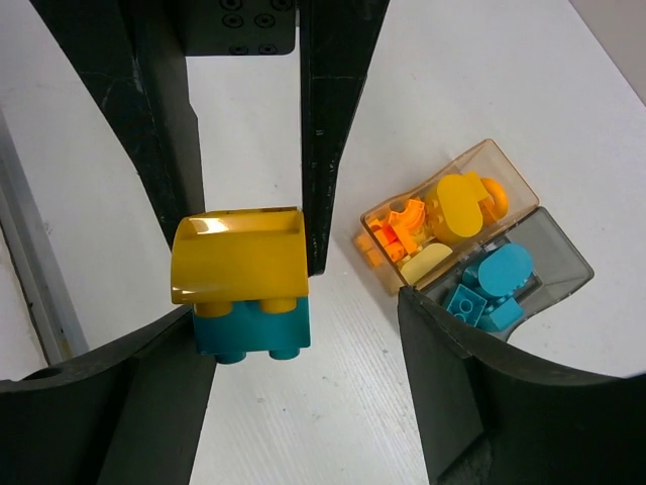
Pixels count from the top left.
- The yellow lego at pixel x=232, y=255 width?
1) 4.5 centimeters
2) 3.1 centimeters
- 2)
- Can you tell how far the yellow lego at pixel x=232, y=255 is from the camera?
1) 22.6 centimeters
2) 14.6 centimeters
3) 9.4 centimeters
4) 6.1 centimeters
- 3)
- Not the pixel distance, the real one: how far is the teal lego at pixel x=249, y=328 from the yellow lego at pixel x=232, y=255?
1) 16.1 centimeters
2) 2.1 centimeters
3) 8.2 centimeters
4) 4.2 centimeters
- 2)
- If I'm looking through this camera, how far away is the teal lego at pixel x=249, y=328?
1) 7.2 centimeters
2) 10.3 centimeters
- 2)
